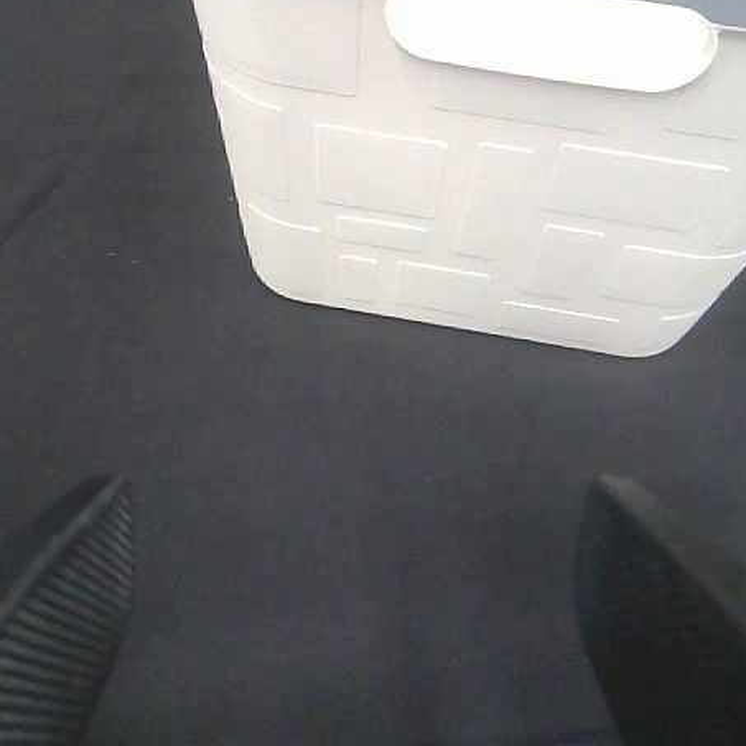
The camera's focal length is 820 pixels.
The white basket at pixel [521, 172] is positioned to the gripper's right.
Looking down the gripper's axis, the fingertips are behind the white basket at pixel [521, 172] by 18.4 cm.
